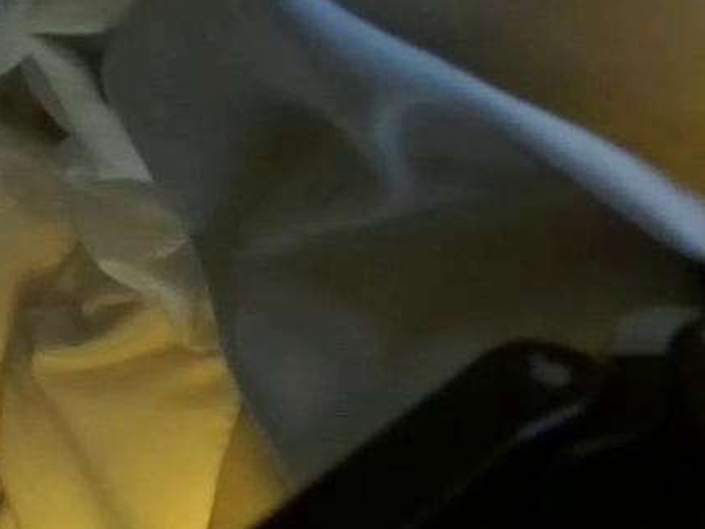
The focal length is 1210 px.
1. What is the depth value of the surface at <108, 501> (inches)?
11.3 in
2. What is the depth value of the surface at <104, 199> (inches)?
9.6 in
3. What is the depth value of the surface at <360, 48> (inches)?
5.8 in
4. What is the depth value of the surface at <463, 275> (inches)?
6.2 in
